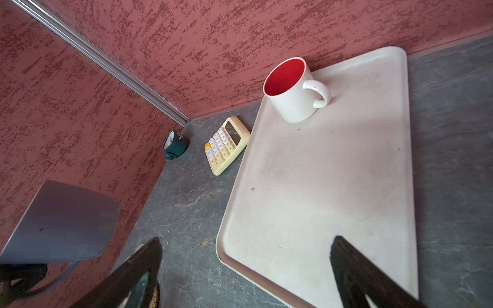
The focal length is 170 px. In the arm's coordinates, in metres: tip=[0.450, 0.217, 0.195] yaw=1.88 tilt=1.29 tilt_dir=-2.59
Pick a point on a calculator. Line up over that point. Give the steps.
Calculator: at (223, 148)
Going straight down, the gripper lands at: (339, 282)
Error right in the picture ≈ -0.172 m
Error up in the picture ≈ 0.268 m
Picture right, in the arm's axes = (cos(yaw), sin(yaw)) = (cos(1.88), sin(1.88)) = (-0.304, 0.953)
Picture up, in the arm's axes = (-sin(yaw), cos(yaw)) = (-0.953, -0.304)
Move = error right × picture right + error up × picture up = -0.172 × (-0.304, 0.953) + 0.268 × (-0.953, -0.304) = (-0.203, -0.245) m
Goal = tip + move = (0.450, 0.217) + (-0.203, -0.245) = (0.247, -0.028) m
Length of the move = √((-0.203)² + (-0.245)²) = 0.318 m
Lined up before the move (within 0.02 m)? 0.318 ≥ 0.02, so no
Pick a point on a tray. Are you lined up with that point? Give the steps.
Tray: at (324, 181)
Going straight down, the gripper lands at: (339, 282)
Error right in the picture ≈ 0.022 m, after correcting for the viewing angle (in raw pixels, the point is left of the landing spot)
Error up in the picture ≈ 0.115 m
Picture right, in the arm's axes = (cos(yaw), sin(yaw)) = (cos(1.88), sin(1.88)) = (-0.304, 0.953)
Picture up, in the arm's axes = (-sin(yaw), cos(yaw)) = (-0.953, -0.304)
Move = error right × picture right + error up × picture up = 0.022 × (-0.304, 0.953) + 0.115 × (-0.953, -0.304) = (-0.116, -0.014) m
Goal = tip + move = (0.450, 0.217) + (-0.116, -0.014) = (0.334, 0.203) m
Length of the move = √((-0.116)² + (-0.014)²) = 0.117 m
Lined up (within 0.02 m)? 0.117 ≥ 0.02, so no
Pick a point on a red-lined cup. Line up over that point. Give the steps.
Red-lined cup: at (291, 89)
Going straight down, the gripper lands at: (339, 282)
Error right in the picture ≈ 0.037 m, after correcting for the viewing angle (in raw pixels, the point is left of the landing spot)
Error up in the picture ≈ 0.230 m
Picture right, in the arm's axes = (cos(yaw), sin(yaw)) = (cos(1.88), sin(1.88)) = (-0.304, 0.953)
Picture up, in the arm's axes = (-sin(yaw), cos(yaw)) = (-0.953, -0.304)
Move = error right × picture right + error up × picture up = 0.037 × (-0.304, 0.953) + 0.230 × (-0.953, -0.304) = (-0.230, -0.035) m
Goal = tip + move = (0.450, 0.217) + (-0.230, -0.035) = (0.220, 0.182) m
Length of the move = √((-0.230)² + (-0.035)²) = 0.233 m
Lined up before the move (within 0.02 m)? 0.233 ≥ 0.02, so no
